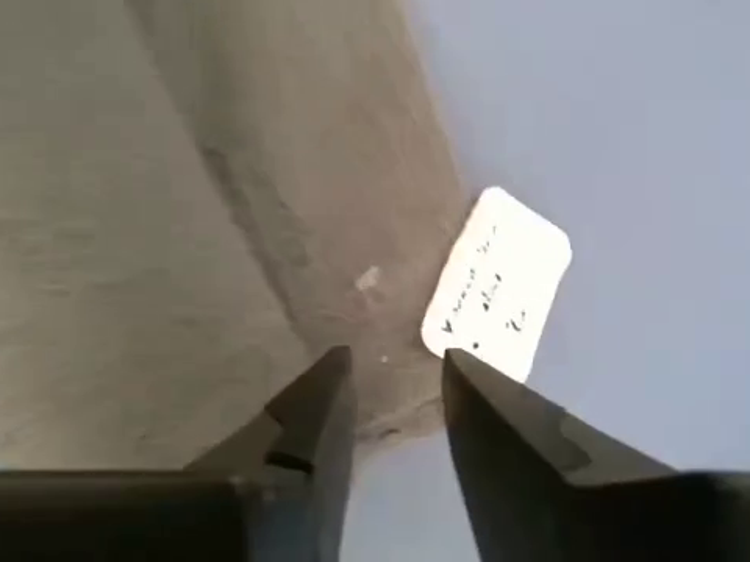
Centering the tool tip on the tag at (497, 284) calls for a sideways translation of 3.4 centimetres right.
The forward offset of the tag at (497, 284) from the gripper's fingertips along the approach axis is 4.6 centimetres.
